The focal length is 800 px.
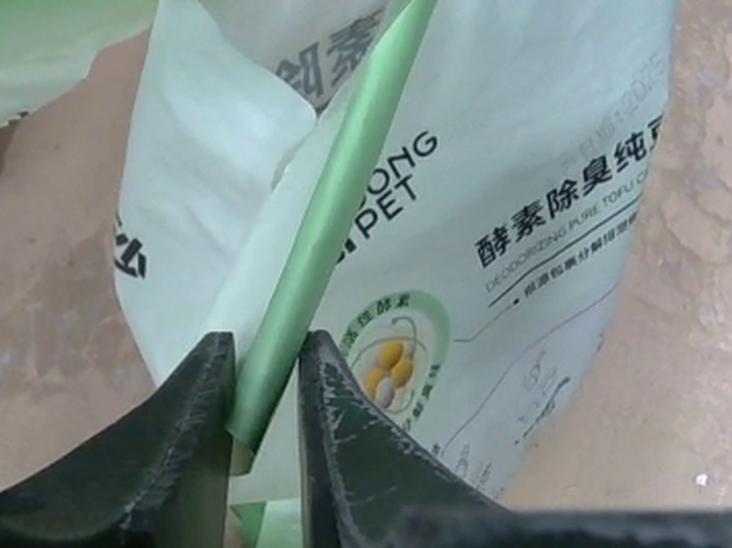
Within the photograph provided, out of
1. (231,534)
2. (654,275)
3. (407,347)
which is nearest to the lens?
(407,347)

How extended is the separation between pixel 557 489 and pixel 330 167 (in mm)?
299

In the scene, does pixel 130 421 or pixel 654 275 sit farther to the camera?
pixel 654 275

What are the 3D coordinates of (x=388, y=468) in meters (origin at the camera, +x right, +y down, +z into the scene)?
(0.002, 0.020, 0.087)

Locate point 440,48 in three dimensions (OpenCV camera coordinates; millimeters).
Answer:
(20, -60, 211)

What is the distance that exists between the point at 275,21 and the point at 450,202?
0.239ft

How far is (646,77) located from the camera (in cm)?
24.3

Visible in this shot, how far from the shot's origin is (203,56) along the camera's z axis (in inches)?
6.97

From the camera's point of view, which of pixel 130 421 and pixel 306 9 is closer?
pixel 130 421

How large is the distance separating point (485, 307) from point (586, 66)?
82mm

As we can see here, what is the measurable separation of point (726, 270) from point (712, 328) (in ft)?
0.110

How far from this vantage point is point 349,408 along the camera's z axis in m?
0.106

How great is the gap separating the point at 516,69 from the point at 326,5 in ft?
0.190

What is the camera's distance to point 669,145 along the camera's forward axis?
459mm

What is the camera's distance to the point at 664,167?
455 millimetres

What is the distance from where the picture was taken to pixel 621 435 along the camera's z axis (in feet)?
1.339

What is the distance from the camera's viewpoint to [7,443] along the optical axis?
413 millimetres

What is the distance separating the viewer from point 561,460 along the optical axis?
40.5cm

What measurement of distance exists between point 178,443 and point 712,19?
1.596 ft

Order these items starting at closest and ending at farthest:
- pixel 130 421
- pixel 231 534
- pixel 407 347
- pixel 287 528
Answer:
pixel 130 421 < pixel 407 347 < pixel 287 528 < pixel 231 534

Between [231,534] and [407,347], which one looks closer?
[407,347]

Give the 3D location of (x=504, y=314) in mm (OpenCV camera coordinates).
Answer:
(46, 13, 274)

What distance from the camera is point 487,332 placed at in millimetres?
273
